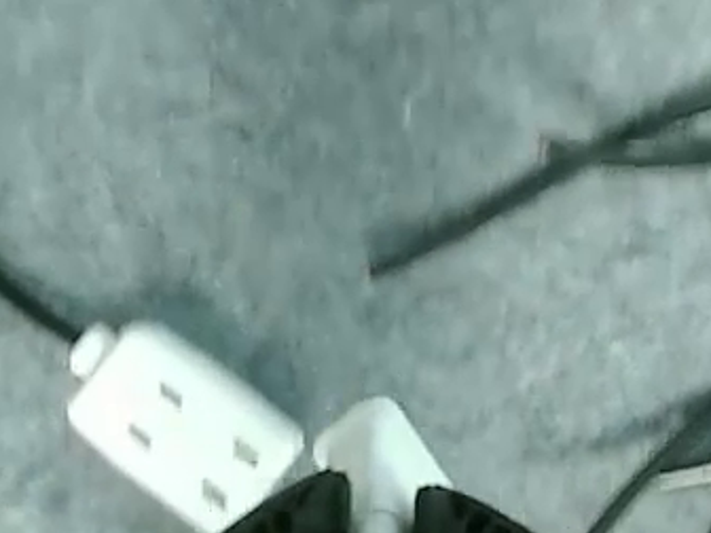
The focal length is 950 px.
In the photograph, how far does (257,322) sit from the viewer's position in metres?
0.242

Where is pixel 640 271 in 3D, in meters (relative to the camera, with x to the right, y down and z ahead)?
(0.072, 0.001, 0.236)

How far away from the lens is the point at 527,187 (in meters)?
0.237

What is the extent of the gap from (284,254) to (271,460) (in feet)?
0.168

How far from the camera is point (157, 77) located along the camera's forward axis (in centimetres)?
24.3

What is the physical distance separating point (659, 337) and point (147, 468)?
13.0 cm

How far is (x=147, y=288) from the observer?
0.798 feet

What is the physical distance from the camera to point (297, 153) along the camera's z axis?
241mm

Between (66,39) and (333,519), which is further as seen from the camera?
(66,39)

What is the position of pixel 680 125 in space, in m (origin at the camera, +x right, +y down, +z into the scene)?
(0.081, -0.035, 0.234)

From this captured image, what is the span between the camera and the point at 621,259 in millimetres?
237

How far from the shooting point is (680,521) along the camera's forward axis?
0.237m

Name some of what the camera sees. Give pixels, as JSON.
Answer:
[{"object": "white plug", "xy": [373, 455]}]

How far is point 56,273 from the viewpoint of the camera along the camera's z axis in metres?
0.244

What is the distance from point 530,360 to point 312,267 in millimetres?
60

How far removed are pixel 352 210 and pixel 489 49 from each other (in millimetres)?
53

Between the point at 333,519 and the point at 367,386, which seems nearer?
the point at 333,519
